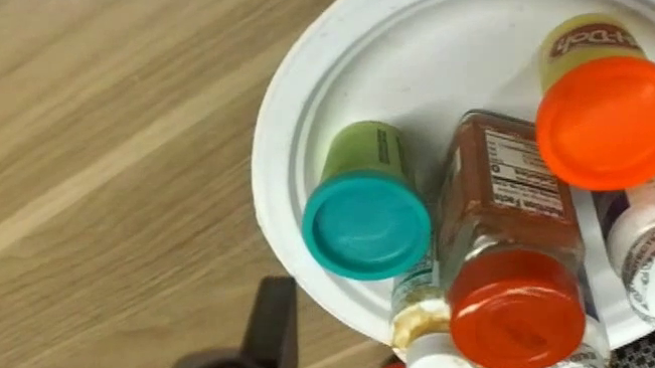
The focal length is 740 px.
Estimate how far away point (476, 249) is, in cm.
25.1
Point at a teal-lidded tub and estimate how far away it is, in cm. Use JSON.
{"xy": [366, 225], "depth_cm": 29.2}
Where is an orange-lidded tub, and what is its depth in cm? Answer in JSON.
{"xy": [613, 122], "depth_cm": 25.3}
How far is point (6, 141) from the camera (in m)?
0.347
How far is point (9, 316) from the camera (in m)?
0.416
